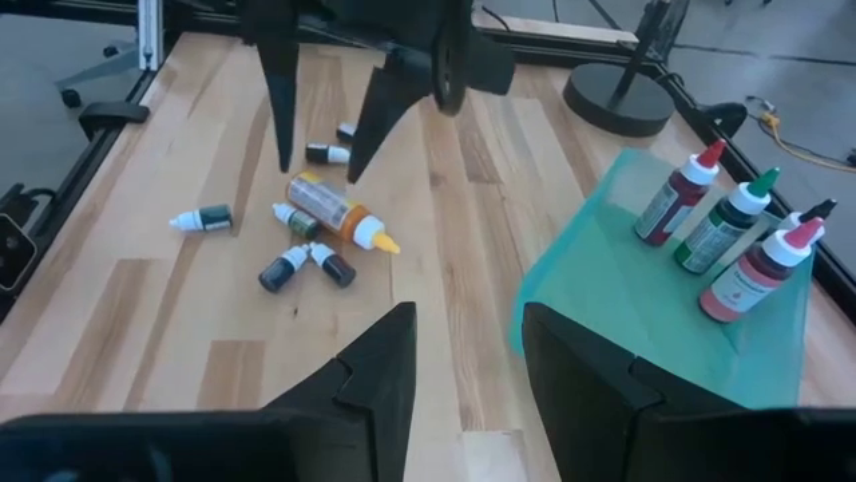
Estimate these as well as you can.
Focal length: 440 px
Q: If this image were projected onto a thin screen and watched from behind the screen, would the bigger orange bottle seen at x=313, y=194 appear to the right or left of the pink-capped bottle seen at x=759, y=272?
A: Right
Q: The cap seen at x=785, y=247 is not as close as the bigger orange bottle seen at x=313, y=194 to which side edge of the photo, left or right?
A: Left
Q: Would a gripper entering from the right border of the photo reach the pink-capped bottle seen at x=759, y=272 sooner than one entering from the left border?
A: Yes
